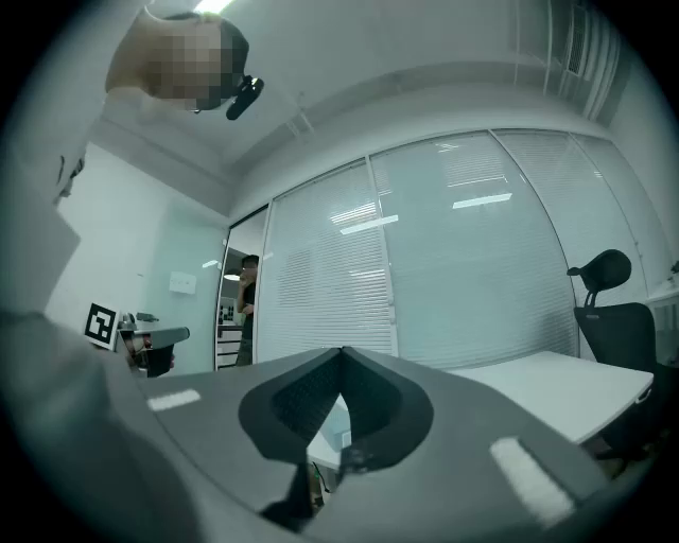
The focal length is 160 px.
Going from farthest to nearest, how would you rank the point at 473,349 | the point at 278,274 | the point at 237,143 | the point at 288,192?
the point at 237,143, the point at 288,192, the point at 278,274, the point at 473,349

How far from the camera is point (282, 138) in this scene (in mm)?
1714

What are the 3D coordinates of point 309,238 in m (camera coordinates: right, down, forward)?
(-0.250, -0.236, 1.177)

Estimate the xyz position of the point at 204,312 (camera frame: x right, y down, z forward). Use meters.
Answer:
(-1.528, 0.472, 1.424)

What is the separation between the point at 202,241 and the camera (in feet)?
4.94

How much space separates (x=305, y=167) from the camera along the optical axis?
4.645 feet

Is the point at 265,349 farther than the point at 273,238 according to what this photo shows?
No

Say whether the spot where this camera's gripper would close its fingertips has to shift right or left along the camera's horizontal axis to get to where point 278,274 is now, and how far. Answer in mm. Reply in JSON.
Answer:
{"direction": "left", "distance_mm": 498}

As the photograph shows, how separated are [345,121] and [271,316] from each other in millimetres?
2076

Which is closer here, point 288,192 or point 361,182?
point 361,182

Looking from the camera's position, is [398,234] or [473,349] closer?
[473,349]

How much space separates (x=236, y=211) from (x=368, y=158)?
1.76 meters

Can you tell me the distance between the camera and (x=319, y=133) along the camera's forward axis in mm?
1506

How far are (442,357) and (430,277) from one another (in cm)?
40.5

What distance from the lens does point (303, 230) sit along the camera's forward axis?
1222 millimetres

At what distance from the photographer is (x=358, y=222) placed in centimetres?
103.3

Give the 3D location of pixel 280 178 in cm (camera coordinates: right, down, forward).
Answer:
(-67.4, -99.0, 155.1)

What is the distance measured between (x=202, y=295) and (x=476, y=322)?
7.674 feet

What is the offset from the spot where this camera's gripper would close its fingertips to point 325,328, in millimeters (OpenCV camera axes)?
(-98, 301, 828)

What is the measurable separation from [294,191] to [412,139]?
1118mm

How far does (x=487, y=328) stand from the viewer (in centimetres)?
58.4

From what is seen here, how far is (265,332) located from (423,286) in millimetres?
1136

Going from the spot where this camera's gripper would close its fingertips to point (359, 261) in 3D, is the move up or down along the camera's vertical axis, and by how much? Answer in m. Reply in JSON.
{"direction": "up", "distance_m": 0.102}

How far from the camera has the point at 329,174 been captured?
1.27 m

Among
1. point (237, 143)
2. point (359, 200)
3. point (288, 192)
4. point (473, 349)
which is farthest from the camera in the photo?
point (237, 143)

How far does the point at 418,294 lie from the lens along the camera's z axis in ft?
2.52

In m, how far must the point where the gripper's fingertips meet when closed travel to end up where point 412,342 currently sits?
0.78
